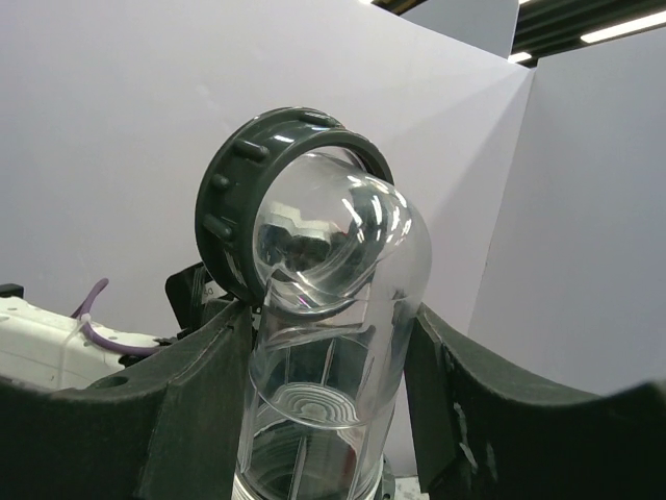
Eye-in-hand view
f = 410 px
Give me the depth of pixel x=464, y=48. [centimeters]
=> 82.9
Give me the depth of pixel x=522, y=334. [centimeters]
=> 83.4
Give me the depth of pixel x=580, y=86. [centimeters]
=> 79.4
